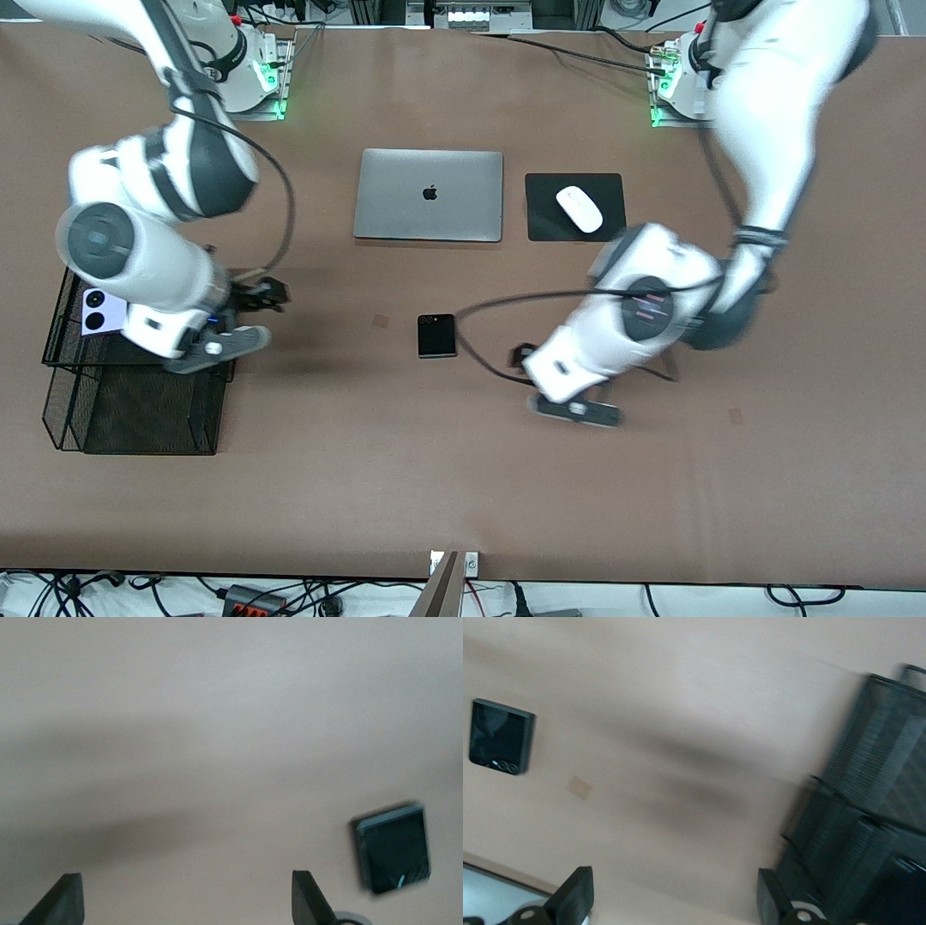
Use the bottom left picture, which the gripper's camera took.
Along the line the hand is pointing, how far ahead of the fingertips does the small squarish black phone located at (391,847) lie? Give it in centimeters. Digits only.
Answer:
17.8
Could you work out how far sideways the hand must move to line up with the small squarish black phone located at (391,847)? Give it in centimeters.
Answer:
right by 18.7
